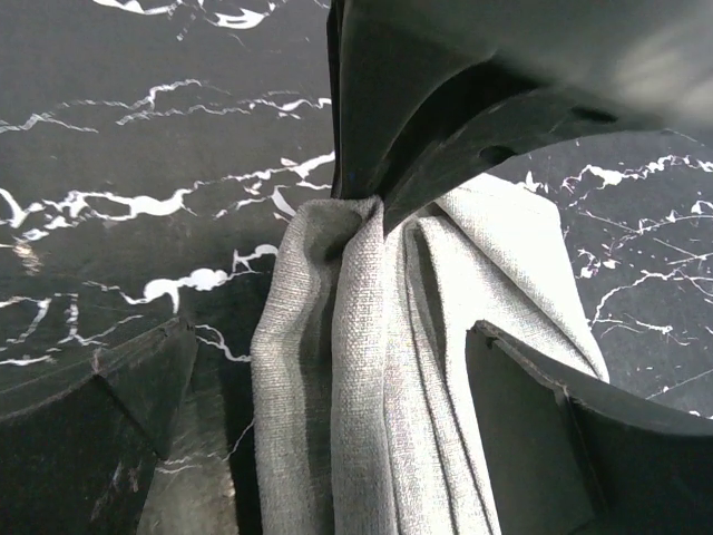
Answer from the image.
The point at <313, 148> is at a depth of 22 cm.
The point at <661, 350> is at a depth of 25 cm.
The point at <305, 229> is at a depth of 14 cm.
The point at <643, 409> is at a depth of 8 cm.
